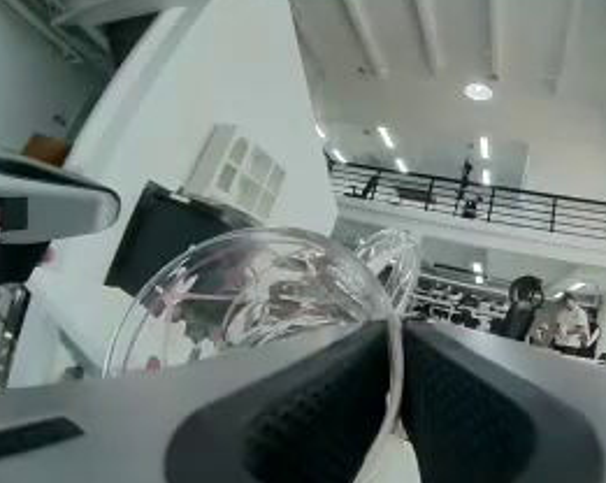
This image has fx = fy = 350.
The surface at x=217, y=135 is at a depth of three hundred twenty-four centimetres.
The camera is separated from the surface at x=579, y=1 by three hundred forty-four centimetres.
From the viewpoint of this photo, the surface at x=286, y=96 is three hundred eighty-five centimetres away.
The estimated depth of the surface at x=604, y=221 from the camera is five hundred twenty-five centimetres.
The segment joining the surface at x=217, y=135 and the surface at x=604, y=221 has a length of six hundred ninety-four centimetres.
The nearer to the camera, of the surface at x=426, y=131 and the surface at x=126, y=154, is the surface at x=126, y=154.
